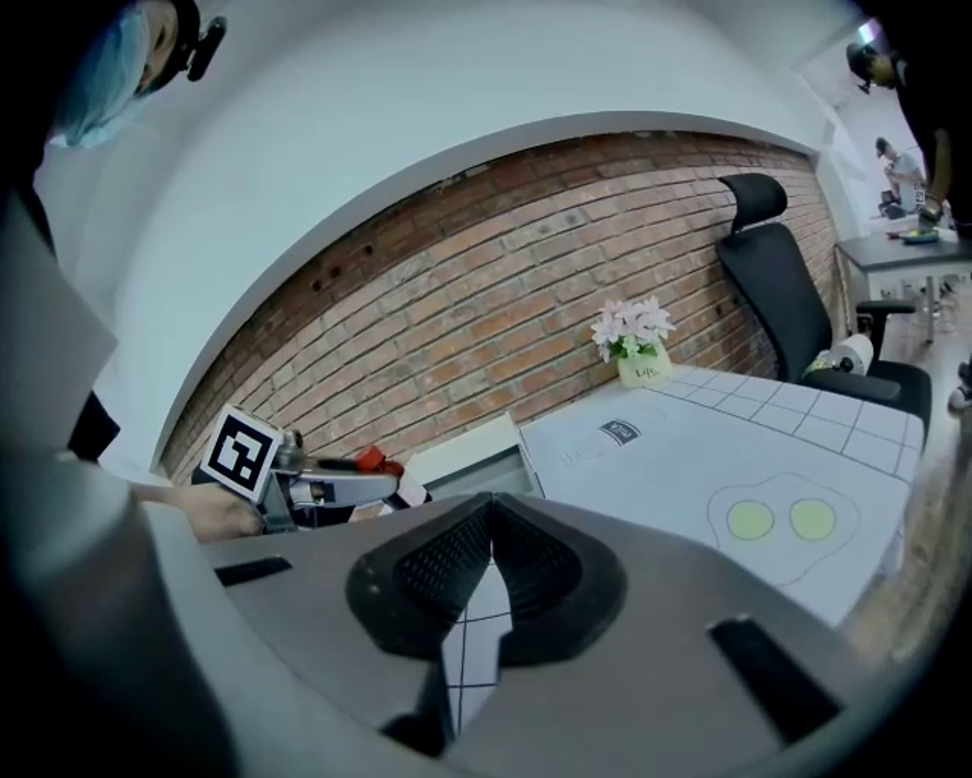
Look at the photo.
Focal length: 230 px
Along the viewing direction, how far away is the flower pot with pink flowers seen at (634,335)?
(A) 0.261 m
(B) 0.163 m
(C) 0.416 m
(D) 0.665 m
C
